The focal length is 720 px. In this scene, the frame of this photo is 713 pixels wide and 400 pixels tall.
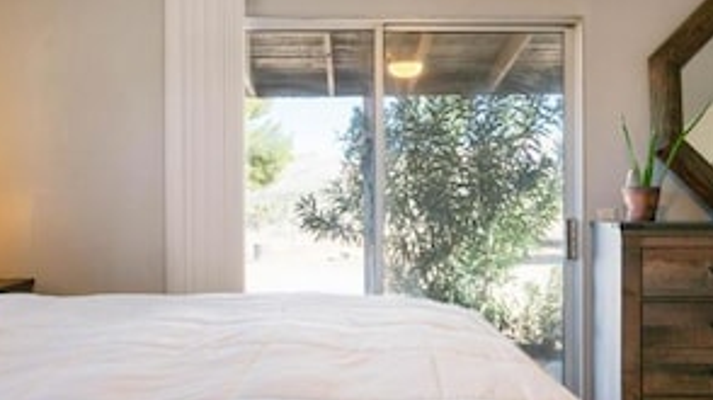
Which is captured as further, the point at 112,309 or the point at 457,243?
the point at 457,243

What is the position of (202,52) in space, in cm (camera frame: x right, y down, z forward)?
(-68, -67, 331)

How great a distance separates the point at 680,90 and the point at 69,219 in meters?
2.86

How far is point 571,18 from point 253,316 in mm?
2157

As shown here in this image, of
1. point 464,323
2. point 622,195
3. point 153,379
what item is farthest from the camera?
point 622,195

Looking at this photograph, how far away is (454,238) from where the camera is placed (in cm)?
342

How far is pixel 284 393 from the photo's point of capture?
1158mm

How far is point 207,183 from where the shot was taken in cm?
334

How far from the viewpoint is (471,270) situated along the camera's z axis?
3.42m

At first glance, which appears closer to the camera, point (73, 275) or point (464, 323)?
point (464, 323)

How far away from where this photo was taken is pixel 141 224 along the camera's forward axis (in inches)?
135

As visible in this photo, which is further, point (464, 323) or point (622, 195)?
point (622, 195)

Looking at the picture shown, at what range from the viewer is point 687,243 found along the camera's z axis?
9.07 ft

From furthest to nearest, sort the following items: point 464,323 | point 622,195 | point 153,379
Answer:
point 622,195 > point 464,323 > point 153,379

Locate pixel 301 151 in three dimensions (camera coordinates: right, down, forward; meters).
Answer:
(-0.25, -0.23, 3.46)

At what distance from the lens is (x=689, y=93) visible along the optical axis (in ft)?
10.5

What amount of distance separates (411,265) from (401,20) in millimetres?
1147

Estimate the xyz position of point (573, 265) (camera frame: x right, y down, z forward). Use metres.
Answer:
(1.03, 0.31, 3.35)

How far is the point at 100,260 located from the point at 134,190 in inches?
14.0

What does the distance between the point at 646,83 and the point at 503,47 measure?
68 centimetres

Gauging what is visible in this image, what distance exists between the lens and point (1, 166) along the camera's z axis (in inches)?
136

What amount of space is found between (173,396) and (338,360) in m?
0.33

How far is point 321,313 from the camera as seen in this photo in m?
1.93
